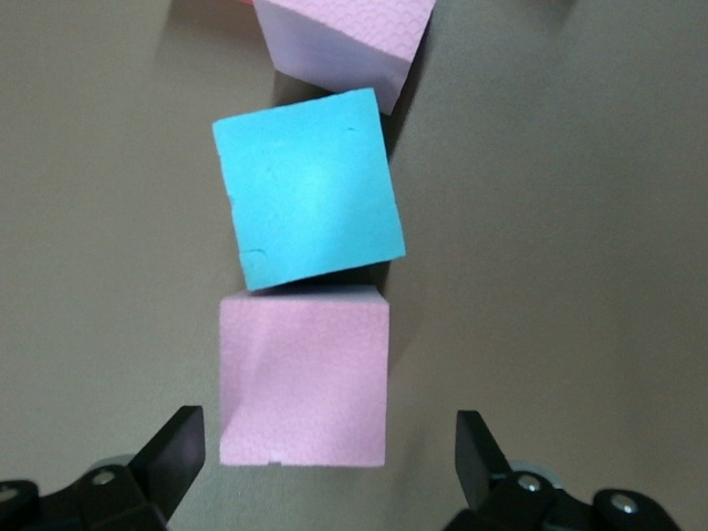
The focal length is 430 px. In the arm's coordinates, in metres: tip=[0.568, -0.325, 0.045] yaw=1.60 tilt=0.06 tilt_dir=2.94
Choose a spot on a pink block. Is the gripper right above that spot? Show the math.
Pink block: pixel (304, 382)
Spot straight below the gripper: (330, 432)
Error right in the picture ≈ -0.007 m
Error up in the picture ≈ 0.023 m
Picture right, in the arm's axes = (cos(yaw), sin(yaw)) = (cos(1.60), sin(1.60)) = (-0.029, 1.000)
Picture up, in the arm's axes = (-sin(yaw), cos(yaw)) = (-1.000, -0.029)
Move = error right × picture right + error up × picture up = -0.007 × (-0.029, 1.000) + 0.023 × (-1.000, -0.029) = (-0.023, -0.008) m
New position = tip + move = (0.568, -0.325) + (-0.023, -0.008) = (0.545, -0.333) m
Length of the move = √((-0.023)² + (-0.008)²) = 0.024 m
Lined up (within 0.02 m)? 0.024 ≥ 0.02, so no
